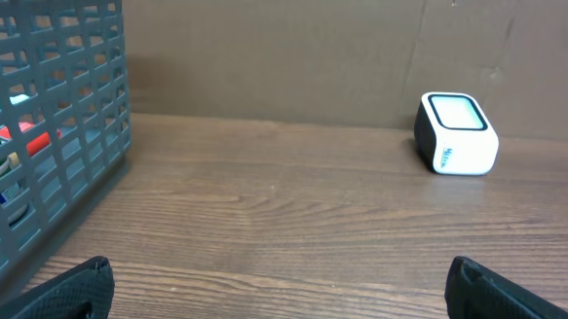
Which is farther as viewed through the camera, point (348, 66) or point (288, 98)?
point (288, 98)

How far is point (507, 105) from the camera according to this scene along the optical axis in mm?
578

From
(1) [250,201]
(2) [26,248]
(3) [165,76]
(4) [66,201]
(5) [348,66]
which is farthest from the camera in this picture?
(3) [165,76]

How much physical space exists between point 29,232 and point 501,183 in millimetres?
570

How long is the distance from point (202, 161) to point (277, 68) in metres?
0.229

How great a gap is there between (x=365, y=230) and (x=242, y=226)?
0.141 metres

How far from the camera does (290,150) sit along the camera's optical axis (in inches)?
20.53

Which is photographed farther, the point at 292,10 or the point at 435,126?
the point at 292,10

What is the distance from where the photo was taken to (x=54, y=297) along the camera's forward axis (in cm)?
6.9

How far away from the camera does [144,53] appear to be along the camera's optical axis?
0.591 meters

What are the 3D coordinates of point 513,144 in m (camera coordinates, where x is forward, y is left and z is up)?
(0.575, -0.413, 0.027)

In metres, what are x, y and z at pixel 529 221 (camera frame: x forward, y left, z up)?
(0.389, -0.298, -0.075)

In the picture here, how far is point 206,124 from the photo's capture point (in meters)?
0.599

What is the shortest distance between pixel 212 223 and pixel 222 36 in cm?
35.7

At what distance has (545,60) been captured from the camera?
1.765 feet

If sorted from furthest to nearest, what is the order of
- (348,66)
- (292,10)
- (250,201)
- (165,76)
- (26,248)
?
(165,76) > (348,66) > (292,10) > (250,201) > (26,248)

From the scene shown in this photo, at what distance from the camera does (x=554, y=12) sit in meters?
0.503

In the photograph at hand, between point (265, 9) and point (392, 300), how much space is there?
47.5cm

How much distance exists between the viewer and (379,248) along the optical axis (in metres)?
0.338

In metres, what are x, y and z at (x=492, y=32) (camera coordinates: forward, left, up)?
(0.524, -0.340, 0.208)

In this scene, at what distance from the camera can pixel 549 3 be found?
0.498 metres

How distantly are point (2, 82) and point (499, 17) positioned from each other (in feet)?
2.099

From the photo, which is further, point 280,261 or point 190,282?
point 280,261
